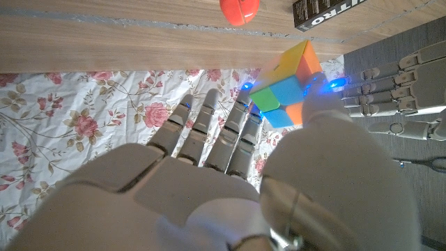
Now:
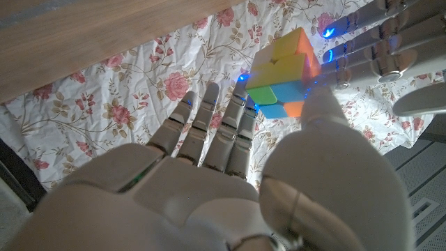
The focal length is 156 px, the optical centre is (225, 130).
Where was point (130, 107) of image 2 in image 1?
[100, 122]
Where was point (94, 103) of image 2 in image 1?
[60, 107]
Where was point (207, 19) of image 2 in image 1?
[199, 71]
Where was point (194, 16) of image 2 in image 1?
[189, 65]
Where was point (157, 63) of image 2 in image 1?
[144, 89]
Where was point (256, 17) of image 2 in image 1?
[237, 82]
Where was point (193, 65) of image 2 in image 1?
[177, 102]
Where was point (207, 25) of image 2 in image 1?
[198, 75]
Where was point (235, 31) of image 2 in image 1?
[219, 86]
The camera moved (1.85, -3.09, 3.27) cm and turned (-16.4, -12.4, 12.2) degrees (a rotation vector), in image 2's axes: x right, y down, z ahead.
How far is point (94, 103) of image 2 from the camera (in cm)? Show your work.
Same point in image 1: (60, 107)
Lens distortion: small
With the camera's turn undone = (60, 107) rotated by (16.4, 12.4, -12.2) degrees = (108, 96)
Disparity in x = 108 - 94 = 14 px
Pixels from centre = 108 - 225 = -117 px
Depth = (focal length * move right - pixels from centre * move ahead) / disparity = (156 * 1.85 - (-117) * 3.27) / 14 = (288.6 - (-382.59)) / 14 = 671.19 / 14 = 47.9 cm
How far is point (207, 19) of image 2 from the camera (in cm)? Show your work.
Same point in image 1: (199, 71)
Lens distortion: small, but non-square pixels can throw off triangulation
Estimated depth ~ 50.7 cm
